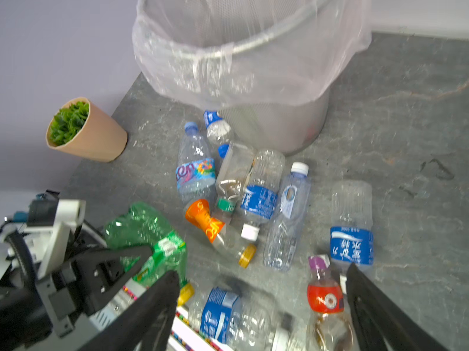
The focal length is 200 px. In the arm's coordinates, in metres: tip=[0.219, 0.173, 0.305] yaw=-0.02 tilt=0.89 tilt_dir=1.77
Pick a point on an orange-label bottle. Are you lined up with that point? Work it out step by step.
Orange-label bottle: pixel (197, 215)
Spot straight below the gripper: (302, 263)
Error right in the picture ≈ -0.179 m
Error up in the picture ≈ 0.077 m
Picture right, in the arm's axes = (cos(yaw), sin(yaw)) = (cos(-0.02), sin(-0.02)) = (1.000, -0.020)
Picture up, in the arm's axes = (-sin(yaw), cos(yaw)) = (0.020, 1.000)
Move = error right · picture right + error up · picture up = -0.179 · (1.000, -0.020) + 0.077 · (0.020, 1.000) = (-0.177, 0.081) m
New position = tip + move = (0.219, 0.173) + (-0.177, 0.081) = (0.042, 0.254) m
Length of the move = √((-0.177)² + 0.081²) = 0.195 m
Lined up (within 0.02 m)? 0.195 ≥ 0.02, so no
